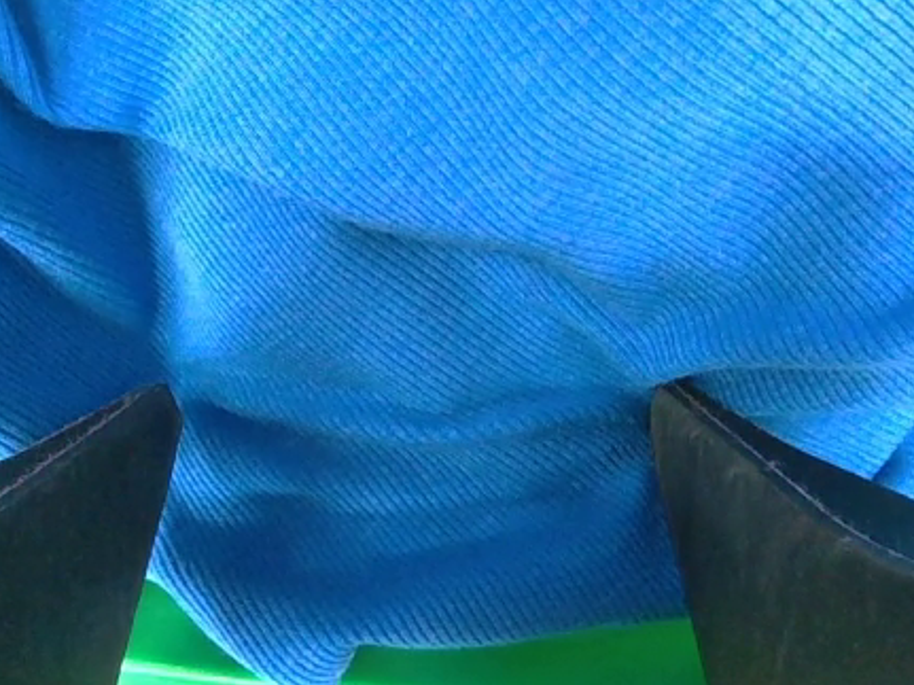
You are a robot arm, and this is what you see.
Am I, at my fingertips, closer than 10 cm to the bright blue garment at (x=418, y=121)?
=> yes
